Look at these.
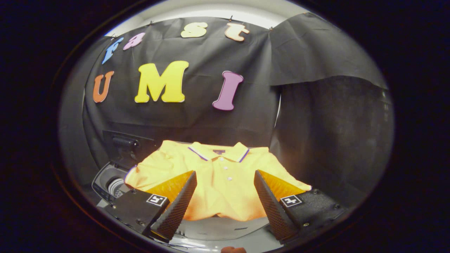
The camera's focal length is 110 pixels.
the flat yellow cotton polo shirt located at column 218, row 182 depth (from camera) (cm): 17
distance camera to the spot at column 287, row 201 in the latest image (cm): 6
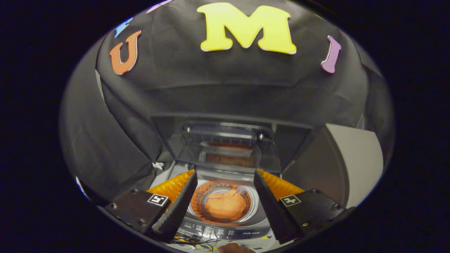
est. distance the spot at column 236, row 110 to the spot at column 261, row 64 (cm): 26
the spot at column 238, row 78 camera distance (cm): 41
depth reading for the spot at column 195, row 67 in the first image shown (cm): 58
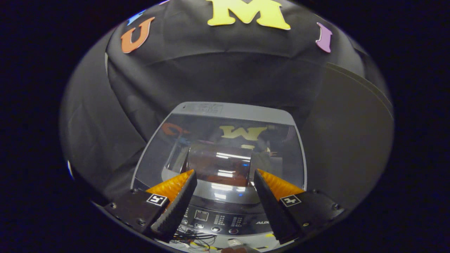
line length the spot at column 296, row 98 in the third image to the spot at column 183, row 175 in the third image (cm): 44
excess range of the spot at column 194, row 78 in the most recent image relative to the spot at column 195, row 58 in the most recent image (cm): 6
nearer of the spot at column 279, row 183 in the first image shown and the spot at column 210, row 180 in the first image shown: spot at column 279, row 183 in the first image shown
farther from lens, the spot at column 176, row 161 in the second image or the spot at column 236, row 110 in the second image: spot at column 236, row 110 in the second image
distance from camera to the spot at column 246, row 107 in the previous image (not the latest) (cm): 51
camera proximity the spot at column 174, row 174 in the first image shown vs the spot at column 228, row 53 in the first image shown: spot at column 174, row 174 in the first image shown
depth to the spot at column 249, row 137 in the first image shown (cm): 74
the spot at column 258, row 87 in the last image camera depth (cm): 35
